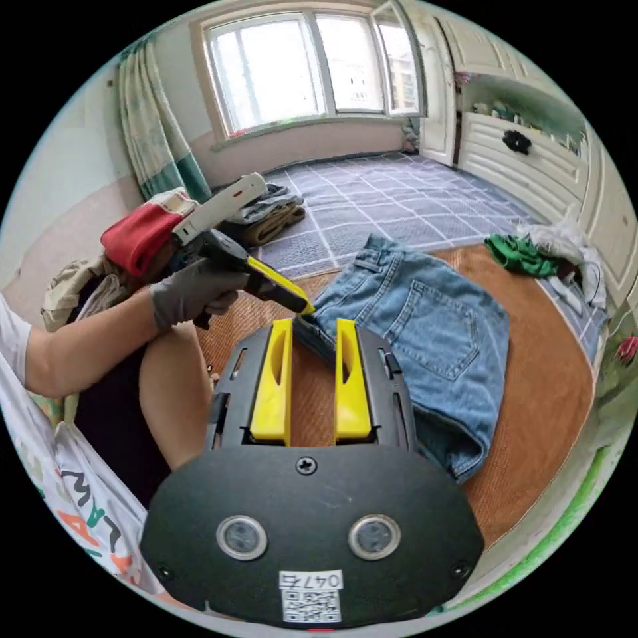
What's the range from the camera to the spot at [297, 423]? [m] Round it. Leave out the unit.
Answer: 0.27
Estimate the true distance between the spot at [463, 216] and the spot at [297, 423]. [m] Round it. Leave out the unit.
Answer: 0.98
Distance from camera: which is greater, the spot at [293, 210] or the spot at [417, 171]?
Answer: spot at [417, 171]
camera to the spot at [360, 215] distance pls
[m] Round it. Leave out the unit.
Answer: 0.64
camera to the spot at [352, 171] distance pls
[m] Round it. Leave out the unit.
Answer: 1.07
